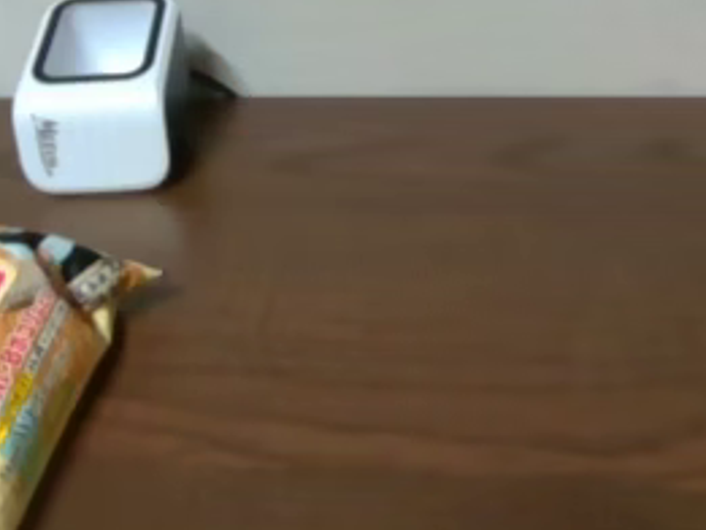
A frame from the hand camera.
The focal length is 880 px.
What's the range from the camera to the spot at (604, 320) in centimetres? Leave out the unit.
38.9
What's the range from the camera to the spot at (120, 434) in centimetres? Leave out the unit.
35.1
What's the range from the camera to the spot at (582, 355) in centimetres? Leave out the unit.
37.1
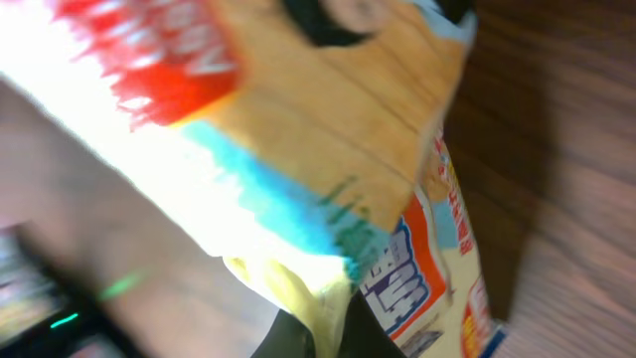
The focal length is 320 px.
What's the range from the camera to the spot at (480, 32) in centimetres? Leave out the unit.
13.4
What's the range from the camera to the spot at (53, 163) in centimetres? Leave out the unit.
37.6
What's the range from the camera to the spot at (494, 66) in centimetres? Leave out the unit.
13.5
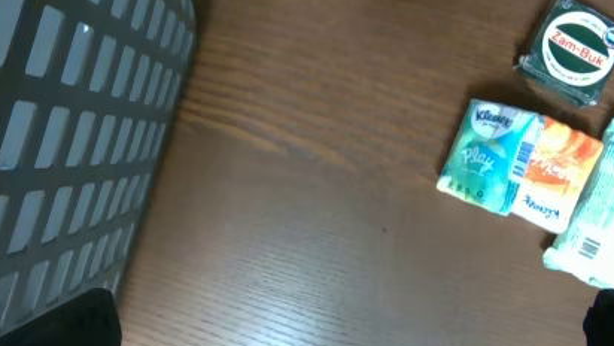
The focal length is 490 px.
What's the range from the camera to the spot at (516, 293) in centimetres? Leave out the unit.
37.0
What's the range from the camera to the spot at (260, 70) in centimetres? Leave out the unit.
38.7
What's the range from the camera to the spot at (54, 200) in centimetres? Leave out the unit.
23.8
